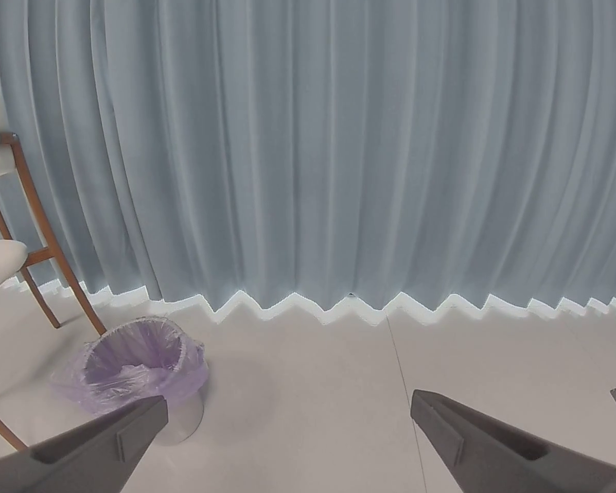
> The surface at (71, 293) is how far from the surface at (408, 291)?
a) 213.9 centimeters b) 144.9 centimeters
b) 144.9 centimeters
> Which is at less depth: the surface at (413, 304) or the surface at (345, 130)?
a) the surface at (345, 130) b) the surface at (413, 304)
a) the surface at (345, 130)
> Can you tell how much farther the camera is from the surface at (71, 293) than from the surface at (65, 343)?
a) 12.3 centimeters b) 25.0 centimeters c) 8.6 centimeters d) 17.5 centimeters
b) 25.0 centimeters
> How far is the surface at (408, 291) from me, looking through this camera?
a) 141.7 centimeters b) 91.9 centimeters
b) 91.9 centimeters
